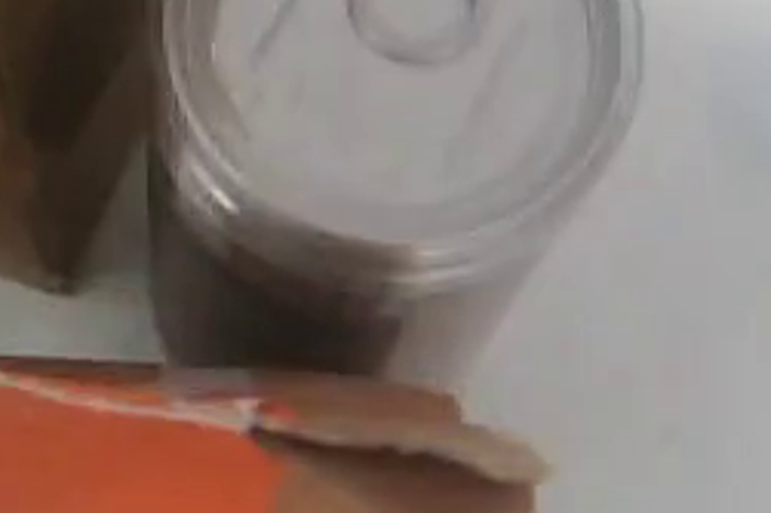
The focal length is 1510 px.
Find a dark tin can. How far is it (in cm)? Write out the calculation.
Position in the image: (397, 35)
Edge pixels: (162, 75), (633, 111)
Size in pixels = √((633 − 162)² + (111 − 75)²) = 472 px
Physical size ≈ 6.9 cm
Depth = focal length × physical size ÷ size in pixels = 1510 × 6.9 ÷ 472 = 22.1 cm
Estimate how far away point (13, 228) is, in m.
0.30
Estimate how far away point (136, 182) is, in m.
0.34
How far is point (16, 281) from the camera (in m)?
0.33
